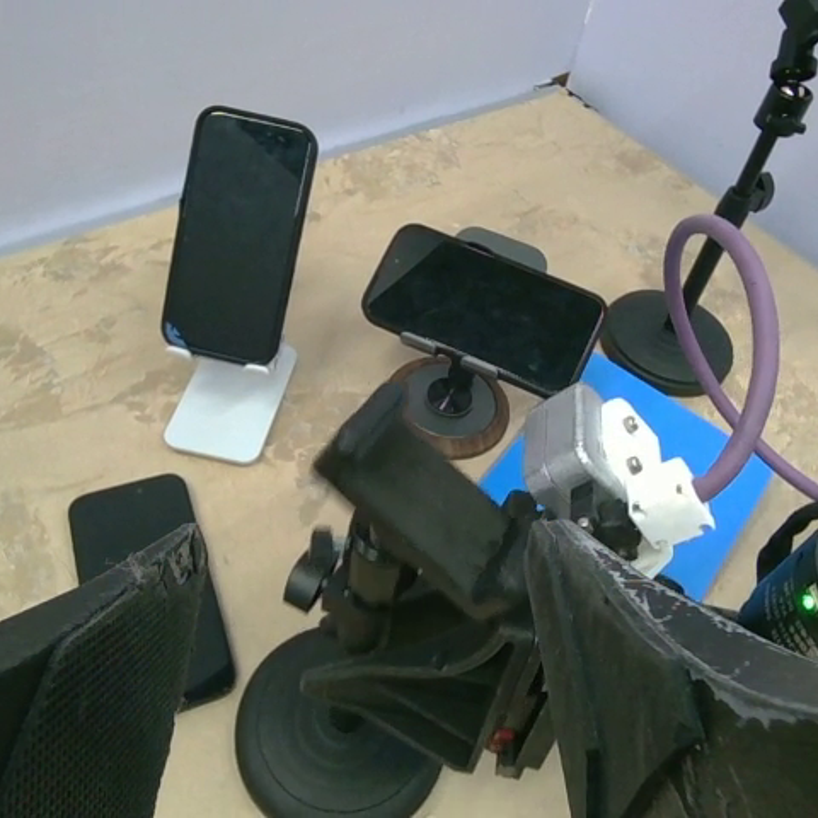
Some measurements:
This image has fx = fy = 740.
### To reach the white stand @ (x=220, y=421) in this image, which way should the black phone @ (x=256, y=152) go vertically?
down

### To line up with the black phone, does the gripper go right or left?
left

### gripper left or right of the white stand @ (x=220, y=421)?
right

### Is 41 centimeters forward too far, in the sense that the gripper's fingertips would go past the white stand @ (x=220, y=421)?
yes

